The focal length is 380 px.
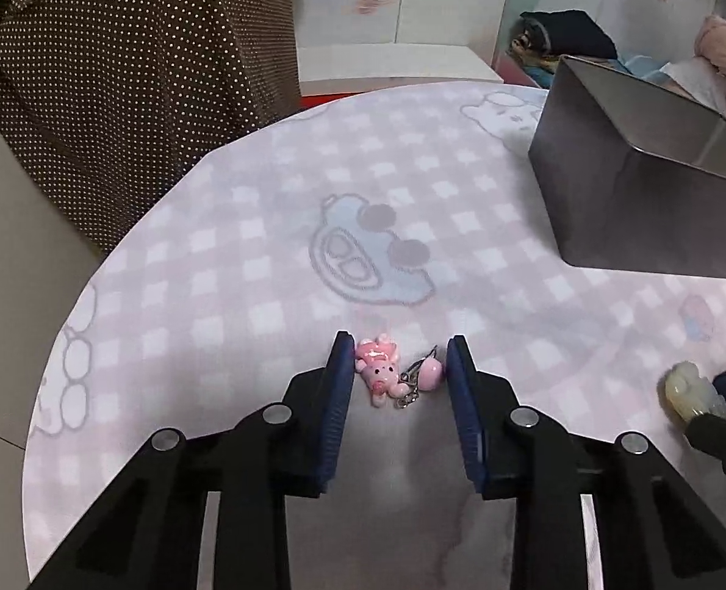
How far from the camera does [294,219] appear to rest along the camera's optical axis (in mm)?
169

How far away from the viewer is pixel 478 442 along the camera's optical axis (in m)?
0.077

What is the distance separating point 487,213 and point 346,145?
0.289 ft

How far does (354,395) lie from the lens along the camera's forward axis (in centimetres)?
12.6

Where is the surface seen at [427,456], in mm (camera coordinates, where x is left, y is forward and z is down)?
(-20, 114, 54)

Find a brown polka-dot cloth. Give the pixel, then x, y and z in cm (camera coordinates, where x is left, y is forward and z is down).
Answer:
(144, 55), at (30.4, 35.9, -30.2)

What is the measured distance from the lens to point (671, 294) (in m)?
0.146

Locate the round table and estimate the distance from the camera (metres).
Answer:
[254,250], 0.160 metres

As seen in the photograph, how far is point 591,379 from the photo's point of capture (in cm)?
12.5

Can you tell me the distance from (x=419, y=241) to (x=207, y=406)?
11.1 cm

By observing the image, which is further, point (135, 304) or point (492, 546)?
point (135, 304)

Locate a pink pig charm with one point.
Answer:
(379, 369)

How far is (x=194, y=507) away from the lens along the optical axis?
0.225ft

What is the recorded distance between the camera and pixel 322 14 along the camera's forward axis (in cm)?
95.2

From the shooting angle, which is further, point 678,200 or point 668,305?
point 668,305

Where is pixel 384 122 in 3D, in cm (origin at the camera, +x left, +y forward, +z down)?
(-1.2, 21.5, -10.6)

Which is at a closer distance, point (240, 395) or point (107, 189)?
point (240, 395)

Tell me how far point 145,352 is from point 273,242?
0.074 metres

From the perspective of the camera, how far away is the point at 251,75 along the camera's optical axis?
0.455 m

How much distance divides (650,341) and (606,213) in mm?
64
